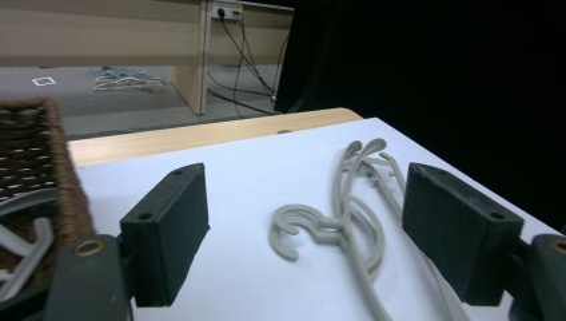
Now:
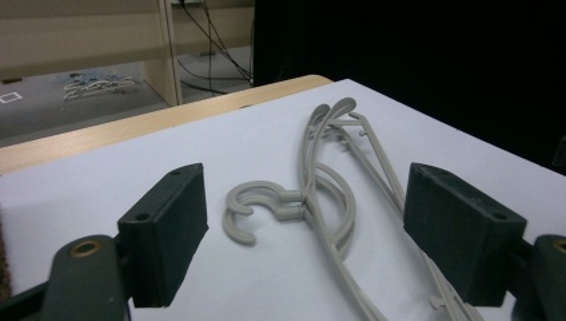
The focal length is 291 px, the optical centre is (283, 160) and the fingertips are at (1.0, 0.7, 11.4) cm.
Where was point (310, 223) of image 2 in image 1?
[344, 248]
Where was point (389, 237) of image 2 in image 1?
[410, 271]
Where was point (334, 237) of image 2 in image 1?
[365, 264]
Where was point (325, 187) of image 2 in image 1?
[357, 219]
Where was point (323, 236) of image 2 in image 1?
[356, 260]
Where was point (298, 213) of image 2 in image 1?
[334, 238]
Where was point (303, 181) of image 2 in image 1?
[339, 210]
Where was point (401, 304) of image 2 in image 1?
out of view
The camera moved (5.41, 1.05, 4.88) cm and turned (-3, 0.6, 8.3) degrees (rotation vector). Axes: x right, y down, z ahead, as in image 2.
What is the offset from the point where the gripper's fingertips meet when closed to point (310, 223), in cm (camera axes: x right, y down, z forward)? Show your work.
In image 1: (344, 248)
Lens distortion: small
Corrected for the turn = (344, 248) rotated by (3, -0.6, -8.3) degrees = (351, 222)
Parallax in x = 351 - 310 = 41 px
Pixels from centre = 351 - 283 = 68 px
Depth = (focal length × move right - pixels from centre × move ahead) / parallax = (291 × 5.41 - 68 × 4.88) / 41 = (1574.31 - 331.84) / 41 = 1242.47 / 41 = 30.3 cm
Right of the camera = (x - centre x) × depth / focal length = (310 - 283) × 30.3 / 291 = 2.8 cm
Down from the camera = (y - centre y) × depth / focal length = (223 - 160) × 30.3 / 291 = 6.6 cm
Offset = (right, down, depth) - fingertips = (2.8, 6.6, 30.3) - (1.0, 0.7, 11.4) = (1.8, 5.9, 18.9) cm
If I closed now, would that point be between the fingertips? no
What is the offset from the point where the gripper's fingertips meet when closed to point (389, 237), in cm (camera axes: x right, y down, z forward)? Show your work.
In image 1: (410, 271)
Lens distortion: small
Corrected for the turn = (410, 271) rotated by (3, -0.6, -8.3) degrees = (418, 235)
Parallax in x = 418 - 389 = 29 px
Pixels from centre = 418 - 283 = 135 px
Depth = (focal length × move right - pixels from centre × move ahead) / parallax = (291 × 5.41 - 135 × 4.88) / 29 = (1574.31 - 658.8) / 29 = 915.51 / 29 = 31.6 cm
Right of the camera = (x - centre x) × depth / focal length = (389 - 283) × 31.6 / 291 = 11.5 cm
Down from the camera = (y - centre y) × depth / focal length = (237 - 160) × 31.6 / 291 = 8.4 cm
Offset = (right, down, depth) - fingertips = (11.5, 8.4, 31.6) - (1.0, 0.7, 11.4) = (10.5, 7.7, 20.2) cm
If I closed now, would that point be between the fingertips? no
